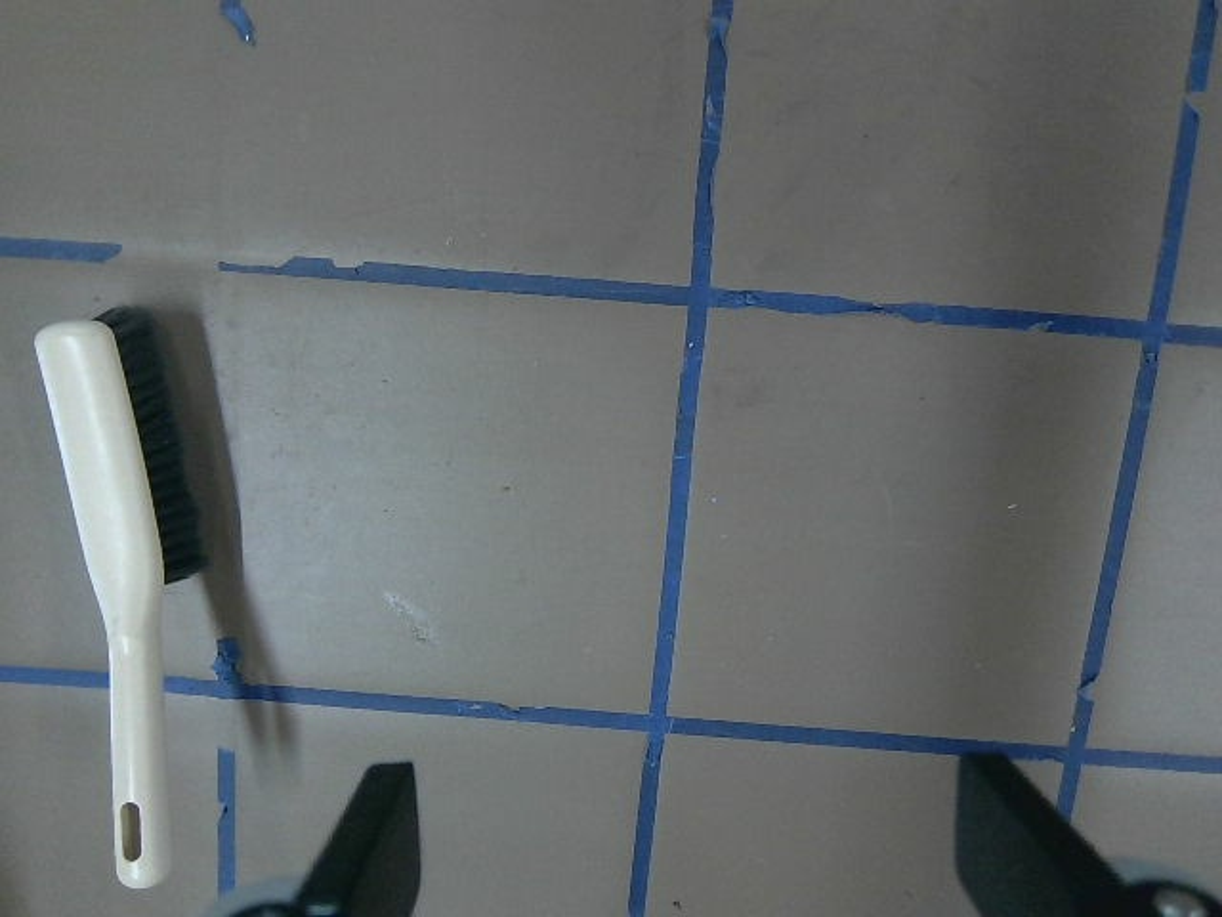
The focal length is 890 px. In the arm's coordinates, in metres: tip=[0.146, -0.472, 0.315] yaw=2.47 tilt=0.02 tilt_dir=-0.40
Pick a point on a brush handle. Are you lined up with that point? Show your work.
Brush handle: pixel (138, 702)
Spot straight below the gripper: (649, 496)
Gap right in the image ≈ -0.253 m
Gap up in the image ≈ -0.088 m
Image right, in the arm's axes = (cos(yaw), sin(yaw)) = (cos(2.47), sin(2.47)) = (-0.783, 0.622)
Image up, in the arm's axes = (-sin(yaw), cos(yaw)) = (-0.622, -0.783)
Move = gap right × image right + gap up × image up = -0.253 × (-0.783, 0.622) + (-0.088) × (-0.622, -0.783) = (0.253, -0.088) m
Goal = tip + move = (0.146, -0.472) + (0.253, -0.088) = (0.399, -0.560) m
Length of the move = √(0.253² + (-0.088)²) = 0.268 m
Lined up (within 0.02 m)? 0.268 ≥ 0.02, so no
